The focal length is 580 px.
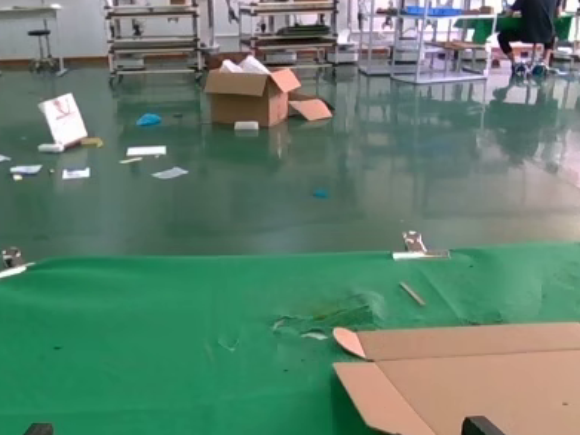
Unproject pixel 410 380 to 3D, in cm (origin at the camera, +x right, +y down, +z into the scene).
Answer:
(10.2, 14.0, 51.7)

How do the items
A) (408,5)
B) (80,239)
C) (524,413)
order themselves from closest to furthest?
(524,413)
(80,239)
(408,5)

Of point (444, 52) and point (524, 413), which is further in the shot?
point (444, 52)

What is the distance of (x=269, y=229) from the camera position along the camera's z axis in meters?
2.57

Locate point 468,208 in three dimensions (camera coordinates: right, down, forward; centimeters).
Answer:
(83.5, -4.5, 283.5)

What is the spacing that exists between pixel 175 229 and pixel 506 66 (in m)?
4.26

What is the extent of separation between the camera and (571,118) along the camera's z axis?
428.3 centimetres

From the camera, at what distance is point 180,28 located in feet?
17.26

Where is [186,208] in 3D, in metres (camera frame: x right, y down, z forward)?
(-0.496, -0.043, 2.743)

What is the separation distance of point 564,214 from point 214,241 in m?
1.61

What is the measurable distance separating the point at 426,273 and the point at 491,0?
526.2 cm

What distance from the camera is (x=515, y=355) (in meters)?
0.56

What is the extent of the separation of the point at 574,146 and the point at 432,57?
2.36 metres

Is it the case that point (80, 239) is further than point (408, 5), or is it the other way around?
point (408, 5)

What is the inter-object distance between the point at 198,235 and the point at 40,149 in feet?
5.45

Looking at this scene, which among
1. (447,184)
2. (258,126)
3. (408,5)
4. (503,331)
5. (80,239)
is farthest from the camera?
(408,5)

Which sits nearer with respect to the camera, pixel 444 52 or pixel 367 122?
pixel 367 122

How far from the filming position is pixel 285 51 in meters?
5.40

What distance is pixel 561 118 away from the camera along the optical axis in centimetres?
428.3

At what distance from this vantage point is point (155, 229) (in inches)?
99.70

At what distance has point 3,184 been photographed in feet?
9.68

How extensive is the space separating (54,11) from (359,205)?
4131 mm

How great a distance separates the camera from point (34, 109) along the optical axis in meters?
4.38
